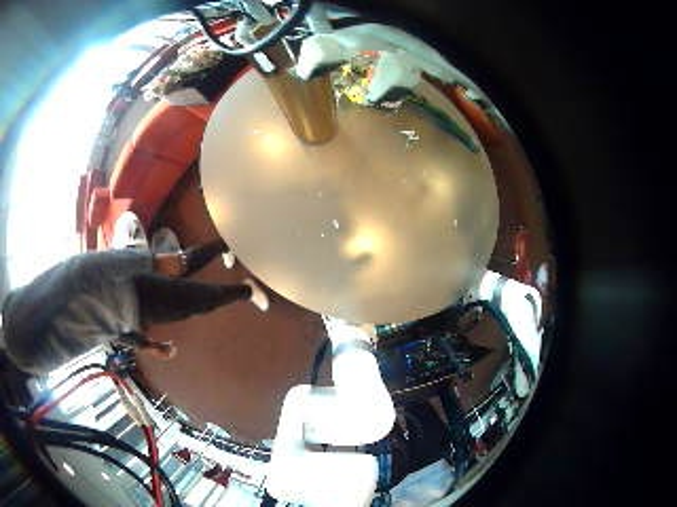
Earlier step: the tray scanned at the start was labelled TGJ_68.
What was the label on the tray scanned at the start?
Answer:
TGJ_68
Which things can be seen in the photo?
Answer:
A round pale table, a person in dark trousers, red seating, white machine parts, cables and a brown floor.
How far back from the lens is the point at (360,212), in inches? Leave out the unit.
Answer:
11.2
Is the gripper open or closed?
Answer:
It's hard to tell from this view whether the gripper is open or closed.
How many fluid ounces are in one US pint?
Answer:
One US pint is 16 US fluid ounces.
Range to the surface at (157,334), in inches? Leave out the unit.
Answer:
80.1
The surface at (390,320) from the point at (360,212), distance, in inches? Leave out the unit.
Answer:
10.0
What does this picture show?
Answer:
A fisheye view looks down on a pale, shiny round table in a room with a brown floor, with a person at the left and white robot-like parts around the table.
